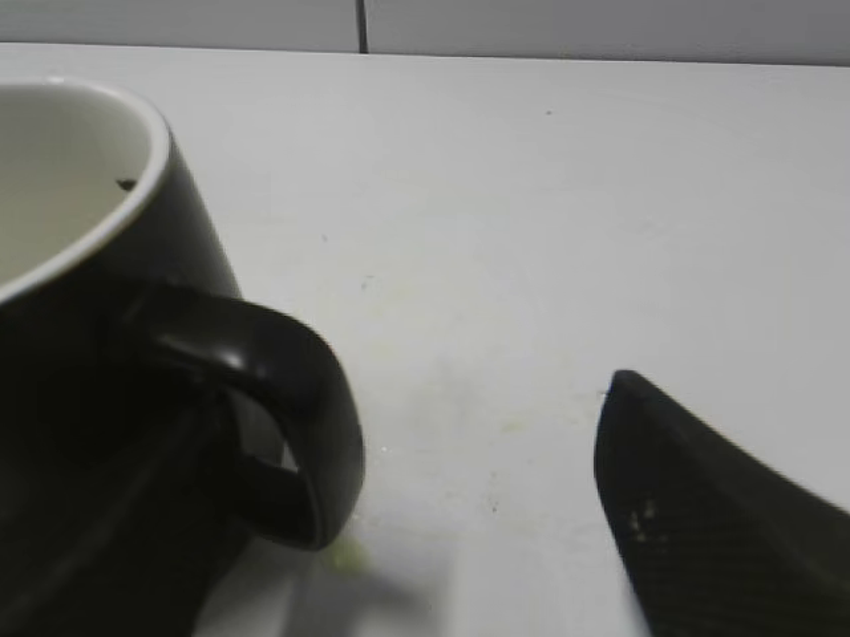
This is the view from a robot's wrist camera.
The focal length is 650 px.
[request] Say whether I should move up or down, in my camera's view, to point at the black mug at column 93, row 333.
[reply] Nudge it up.
[request] Relative to my gripper, is the black mug at column 93, row 333 on the left or the right?
[reply] My answer: left.
